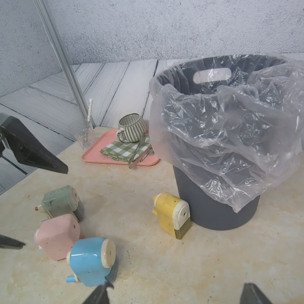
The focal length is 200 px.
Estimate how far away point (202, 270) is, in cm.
37.8
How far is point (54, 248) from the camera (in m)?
0.404
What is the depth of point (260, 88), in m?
0.248
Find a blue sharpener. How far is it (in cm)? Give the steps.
Location: (92, 263)
Edge pixels: (91, 286), (93, 237)
Size in pixels = √((93 - 91)² + (286 - 237)²) = 49 px
True size ≈ 9.0 cm
Distance from the camera = focal length · true size / size in pixels = 200 · 9.0 / 49 = 36.7 cm
